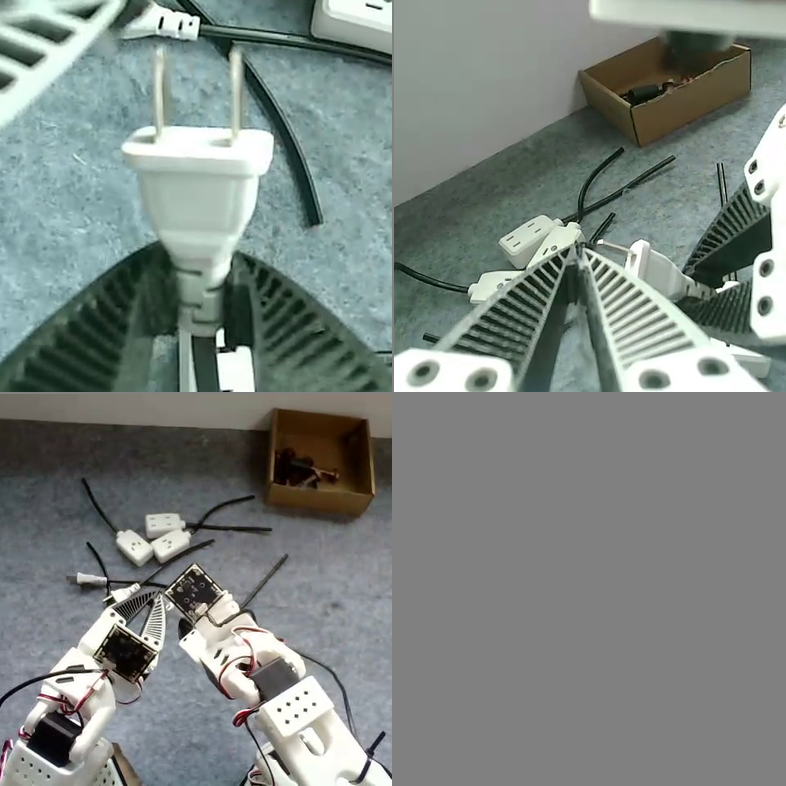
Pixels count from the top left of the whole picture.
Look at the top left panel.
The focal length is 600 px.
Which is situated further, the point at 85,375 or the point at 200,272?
the point at 200,272

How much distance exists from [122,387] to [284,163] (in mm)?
142

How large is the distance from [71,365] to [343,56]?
7.24 inches

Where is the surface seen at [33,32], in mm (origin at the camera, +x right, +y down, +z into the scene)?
(-18, -18, 68)

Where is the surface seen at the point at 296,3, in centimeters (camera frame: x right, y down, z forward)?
(4.1, -7.9, 24.0)

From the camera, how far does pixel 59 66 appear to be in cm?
6.8

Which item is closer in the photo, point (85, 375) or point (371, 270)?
point (85, 375)

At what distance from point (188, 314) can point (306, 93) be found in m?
0.137

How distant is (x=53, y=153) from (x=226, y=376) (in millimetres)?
93

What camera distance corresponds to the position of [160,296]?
0.111 meters

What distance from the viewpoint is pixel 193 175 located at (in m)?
0.098

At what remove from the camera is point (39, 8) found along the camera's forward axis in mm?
67

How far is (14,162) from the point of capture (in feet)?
0.681

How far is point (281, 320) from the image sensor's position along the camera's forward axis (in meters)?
0.100

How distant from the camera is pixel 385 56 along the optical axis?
0.762ft

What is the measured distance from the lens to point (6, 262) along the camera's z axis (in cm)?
19.9

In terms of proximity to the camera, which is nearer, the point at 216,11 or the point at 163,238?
the point at 163,238
